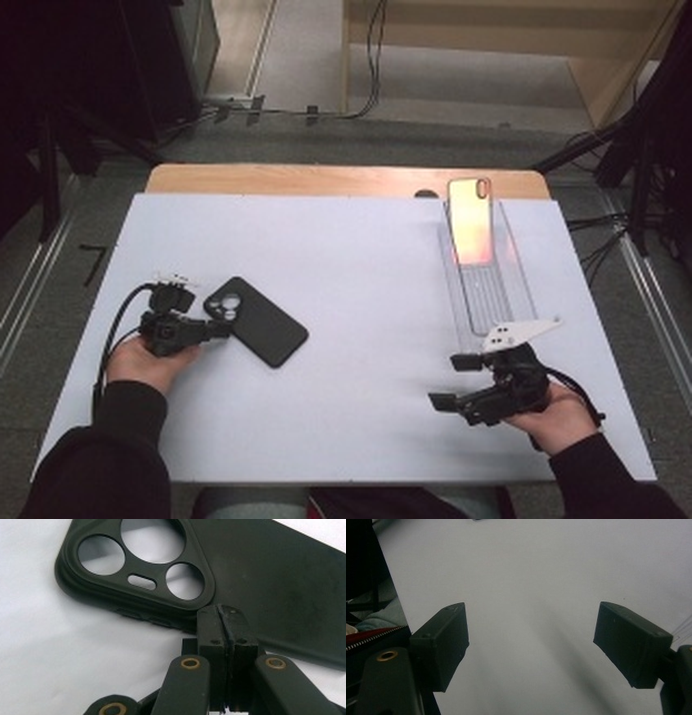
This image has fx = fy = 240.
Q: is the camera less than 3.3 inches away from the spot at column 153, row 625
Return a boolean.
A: False
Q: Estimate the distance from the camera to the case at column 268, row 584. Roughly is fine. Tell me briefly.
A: Estimated at 5 inches.
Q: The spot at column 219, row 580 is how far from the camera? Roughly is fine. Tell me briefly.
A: Its depth is about 4 inches.
